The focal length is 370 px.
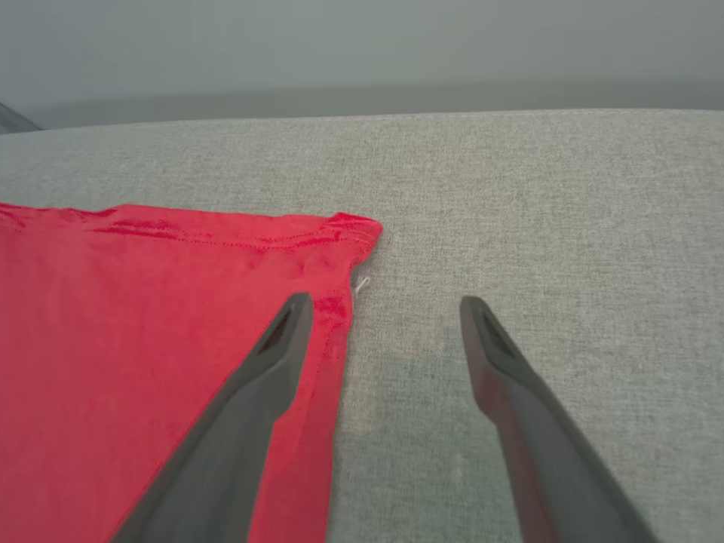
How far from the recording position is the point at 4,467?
17.2 centimetres

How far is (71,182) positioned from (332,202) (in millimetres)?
194

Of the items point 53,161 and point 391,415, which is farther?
point 53,161

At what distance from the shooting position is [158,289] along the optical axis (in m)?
0.20

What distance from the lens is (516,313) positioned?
0.559ft

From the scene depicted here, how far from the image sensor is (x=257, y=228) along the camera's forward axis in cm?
20.8

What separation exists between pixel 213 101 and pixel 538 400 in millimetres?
468

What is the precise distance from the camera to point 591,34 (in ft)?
0.97

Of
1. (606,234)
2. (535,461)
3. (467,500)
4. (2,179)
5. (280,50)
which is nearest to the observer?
(535,461)

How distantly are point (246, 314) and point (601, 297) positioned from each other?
0.561 ft

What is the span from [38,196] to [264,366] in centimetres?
27.8

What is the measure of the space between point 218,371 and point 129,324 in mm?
60

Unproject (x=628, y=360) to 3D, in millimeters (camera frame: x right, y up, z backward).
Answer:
(117, -39, -157)

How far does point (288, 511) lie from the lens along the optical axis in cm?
15.5

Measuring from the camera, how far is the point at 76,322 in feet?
0.65

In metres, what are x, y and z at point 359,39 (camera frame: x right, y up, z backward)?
(-0.002, 0.214, -0.337)

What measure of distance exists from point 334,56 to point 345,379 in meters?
0.32

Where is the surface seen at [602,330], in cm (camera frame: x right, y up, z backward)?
(10.8, -2.7, -16.3)

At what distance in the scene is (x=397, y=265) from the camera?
0.19 meters

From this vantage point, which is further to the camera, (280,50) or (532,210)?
(280,50)

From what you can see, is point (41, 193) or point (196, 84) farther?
point (196, 84)

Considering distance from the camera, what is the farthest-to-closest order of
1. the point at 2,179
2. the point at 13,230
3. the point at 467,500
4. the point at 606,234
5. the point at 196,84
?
the point at 196,84 → the point at 2,179 → the point at 13,230 → the point at 606,234 → the point at 467,500

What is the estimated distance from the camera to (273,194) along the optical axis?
21.6 centimetres
